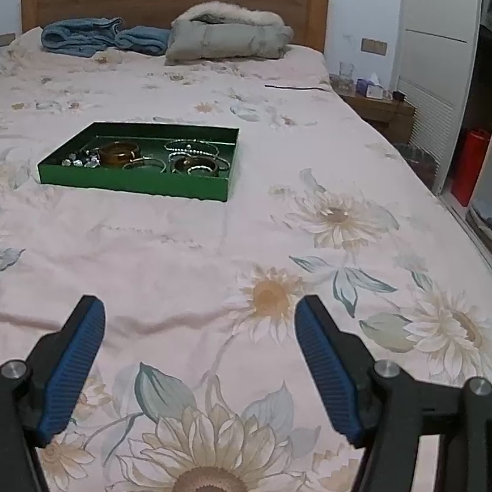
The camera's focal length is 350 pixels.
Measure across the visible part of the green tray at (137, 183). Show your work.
Real size: about 31.0 cm
Edge pixels: (53, 151), (232, 165)
Apparent size = sqrt((232 - 53)^2 + (165 - 151)^2) = 180 px
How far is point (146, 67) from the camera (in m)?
1.431
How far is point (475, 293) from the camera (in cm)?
30.4
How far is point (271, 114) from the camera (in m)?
0.862
